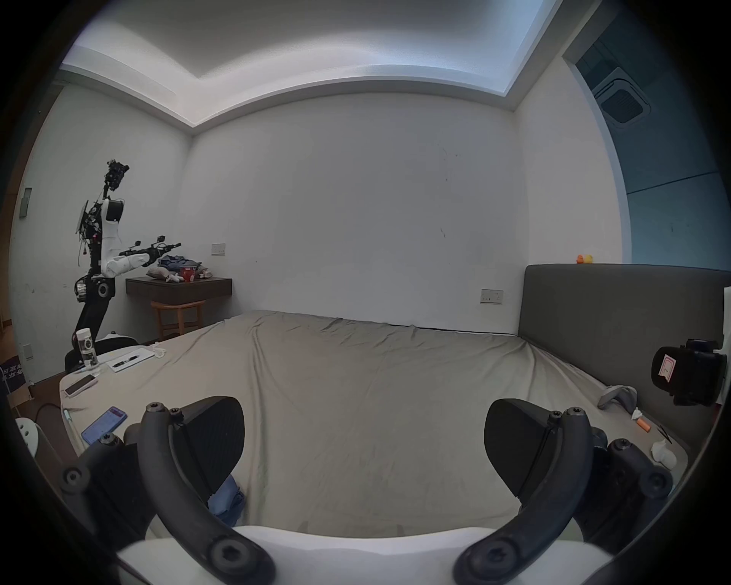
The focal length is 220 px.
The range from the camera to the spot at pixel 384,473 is thirty-two centimetres.
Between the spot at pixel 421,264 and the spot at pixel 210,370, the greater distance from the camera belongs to the spot at pixel 421,264.
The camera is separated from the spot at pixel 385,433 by forty-four centimetres.
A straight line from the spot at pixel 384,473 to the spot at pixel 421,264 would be one hundred twenty-four centimetres long.
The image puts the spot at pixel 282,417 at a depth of forty-six centimetres.
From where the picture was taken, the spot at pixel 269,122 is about one hundred thirty-nine centimetres away.
